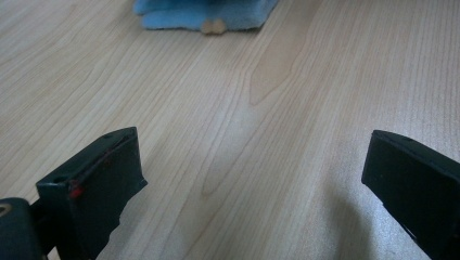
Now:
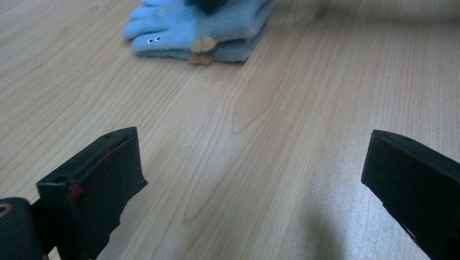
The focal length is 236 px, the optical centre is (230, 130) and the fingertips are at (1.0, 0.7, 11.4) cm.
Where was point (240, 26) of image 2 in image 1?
out of view
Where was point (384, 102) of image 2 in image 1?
[418, 65]
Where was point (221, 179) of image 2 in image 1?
[240, 151]
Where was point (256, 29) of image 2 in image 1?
out of view
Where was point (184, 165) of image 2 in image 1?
[201, 138]
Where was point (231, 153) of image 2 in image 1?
[250, 124]
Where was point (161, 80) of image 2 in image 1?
[173, 53]
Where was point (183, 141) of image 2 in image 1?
[199, 114]
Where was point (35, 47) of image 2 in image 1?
[44, 27]
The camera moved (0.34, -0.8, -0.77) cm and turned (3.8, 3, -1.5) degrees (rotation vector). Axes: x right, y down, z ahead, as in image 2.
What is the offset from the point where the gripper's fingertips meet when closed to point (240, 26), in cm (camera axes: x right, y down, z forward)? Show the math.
Same point in image 1: out of view, so can't triangulate
Depth ≈ 16.5 cm
Right of the camera = (x − centre x) × depth ÷ focal length = (240 − 230) × 16.5 ÷ 236 = 0.7 cm
Down from the camera = (y − centre y) × depth ÷ focal length = (26 − 130) × 16.5 ÷ 236 = -7.3 cm
Offset = (right, down, depth) − fingertips = (0.7, -7.3, 16.5) − (1.0, 0.7, 11.4) = (-0.3, -8.0, 5.1) cm
If I closed now, would that point be between the fingertips? no
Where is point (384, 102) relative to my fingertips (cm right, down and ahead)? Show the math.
Same point in image 1: (418, 65)
Lens distortion: small
Corrected for the turn = (418, 65) rotated by (-3.8, -3, 1.5) degrees = (397, 88)
Disparity in y = 88 − 102 = -14 px
Pixels from centre = 88 − 130 = -42 px
Depth = (focal length × move down − pixels from centre × move ahead) ÷ disparity = (236 × (-0.8) − (-42) × (-0.77)) ÷ (-14) = (-188.8 − 32.34) ÷ (-14) = -221.14 ÷ (-14) = 15.8 cm
Right of the camera = (x − centre x) × depth ÷ focal length = (384 − 230) × 15.8 ÷ 236 = 10.3 cm
Down from the camera = (y − centre y) × depth ÷ focal length = (102 − 130) × 15.8 ÷ 236 = -1.9 cm
Offset = (right, down, depth) − fingertips = (10.3, -1.9, 15.8) − (1.0, 0.7, 11.4) = (9.3, -2.6, 4.4) cm
If I closed now, would that point be between the fingertips? no
